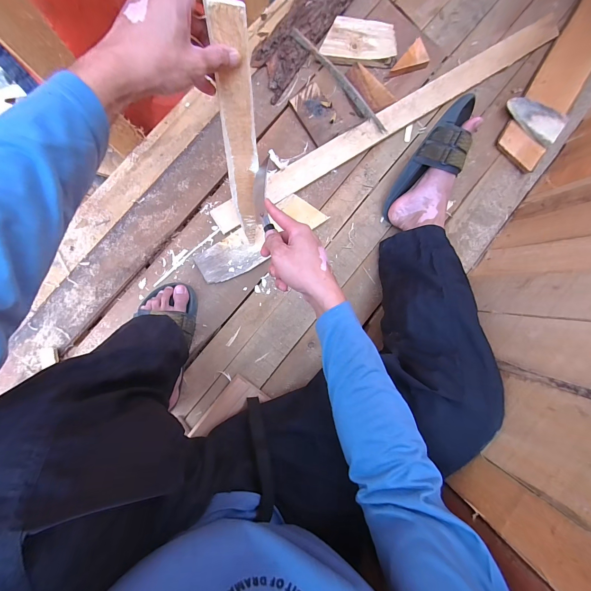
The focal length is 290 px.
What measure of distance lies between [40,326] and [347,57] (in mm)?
852

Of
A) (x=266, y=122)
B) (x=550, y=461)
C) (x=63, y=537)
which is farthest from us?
(x=266, y=122)

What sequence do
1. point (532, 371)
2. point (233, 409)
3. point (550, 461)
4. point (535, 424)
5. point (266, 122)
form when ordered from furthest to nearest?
1. point (266, 122)
2. point (233, 409)
3. point (532, 371)
4. point (535, 424)
5. point (550, 461)

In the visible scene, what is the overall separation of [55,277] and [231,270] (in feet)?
1.120

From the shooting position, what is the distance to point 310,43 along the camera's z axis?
1.992ft

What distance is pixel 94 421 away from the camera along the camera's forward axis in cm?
21.3

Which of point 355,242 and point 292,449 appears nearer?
point 292,449

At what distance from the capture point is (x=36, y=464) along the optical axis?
0.524 ft

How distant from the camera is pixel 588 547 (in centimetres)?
25.3

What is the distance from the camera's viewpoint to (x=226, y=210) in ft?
1.935

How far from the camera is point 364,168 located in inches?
26.11

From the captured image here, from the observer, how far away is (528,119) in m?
0.701

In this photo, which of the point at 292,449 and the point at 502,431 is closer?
the point at 502,431

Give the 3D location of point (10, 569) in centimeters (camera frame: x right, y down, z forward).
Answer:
(-12.8, 12.4, 13.0)

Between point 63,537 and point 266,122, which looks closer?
point 63,537

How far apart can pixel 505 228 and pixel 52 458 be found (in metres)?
0.884

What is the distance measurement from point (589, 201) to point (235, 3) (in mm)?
686

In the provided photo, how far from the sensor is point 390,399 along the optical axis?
33.6 cm

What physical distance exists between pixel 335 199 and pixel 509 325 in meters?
0.415

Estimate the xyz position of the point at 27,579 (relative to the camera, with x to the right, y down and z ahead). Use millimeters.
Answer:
(-126, 133, 135)

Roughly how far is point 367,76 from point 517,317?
1.920 feet

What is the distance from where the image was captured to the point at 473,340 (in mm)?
422

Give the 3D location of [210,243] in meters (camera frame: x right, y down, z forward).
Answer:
(-0.178, -0.109, 0.608)
